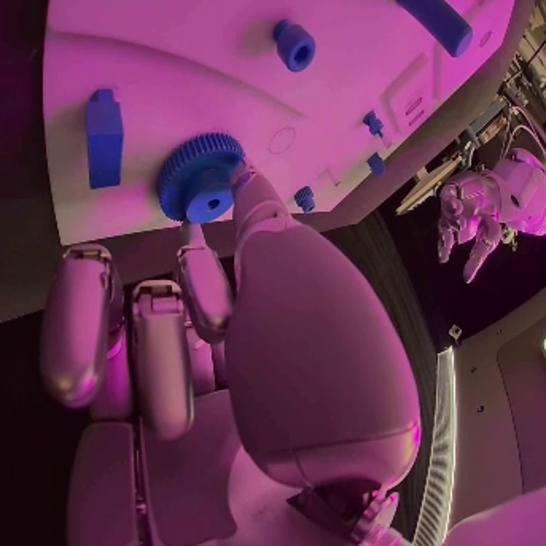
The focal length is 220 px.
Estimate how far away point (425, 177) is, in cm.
118.3
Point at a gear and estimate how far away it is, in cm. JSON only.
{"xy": [202, 177], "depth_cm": 11.7}
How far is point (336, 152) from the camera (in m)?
0.205
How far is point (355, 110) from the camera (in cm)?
15.6
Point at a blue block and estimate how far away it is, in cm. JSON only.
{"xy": [105, 137], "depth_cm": 5.7}
